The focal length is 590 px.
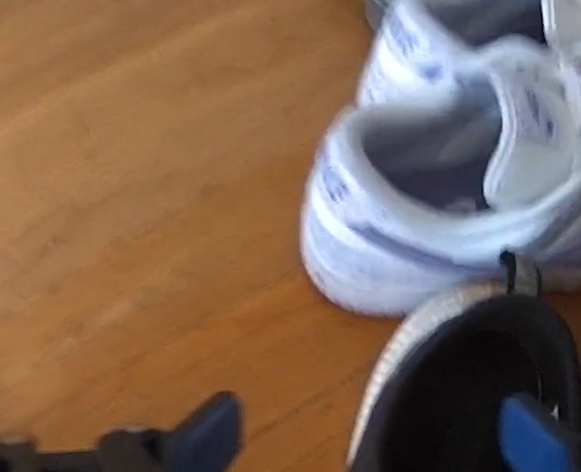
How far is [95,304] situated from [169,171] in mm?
87

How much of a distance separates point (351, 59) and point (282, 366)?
0.200 m

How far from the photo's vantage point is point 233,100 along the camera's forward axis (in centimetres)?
35.3

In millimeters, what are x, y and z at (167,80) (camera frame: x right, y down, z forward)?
(-81, -100, 362)

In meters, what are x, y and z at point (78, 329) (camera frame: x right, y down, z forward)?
(-0.114, 0.048, 0.293)

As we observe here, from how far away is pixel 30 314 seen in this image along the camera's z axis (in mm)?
297

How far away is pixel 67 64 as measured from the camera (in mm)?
374

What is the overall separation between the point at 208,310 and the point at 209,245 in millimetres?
36

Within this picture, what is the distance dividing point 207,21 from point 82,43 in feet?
0.299

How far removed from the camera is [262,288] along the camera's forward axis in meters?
0.299

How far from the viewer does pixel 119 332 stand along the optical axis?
29.2cm

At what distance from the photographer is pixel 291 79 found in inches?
14.13

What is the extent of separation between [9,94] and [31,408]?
0.214 m

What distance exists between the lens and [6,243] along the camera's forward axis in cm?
31.7

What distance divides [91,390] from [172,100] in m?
0.180

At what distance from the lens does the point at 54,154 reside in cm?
34.0

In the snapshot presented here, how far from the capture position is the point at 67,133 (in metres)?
0.347

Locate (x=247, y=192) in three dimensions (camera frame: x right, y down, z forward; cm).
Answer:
(-2.4, -2.4, 32.4)
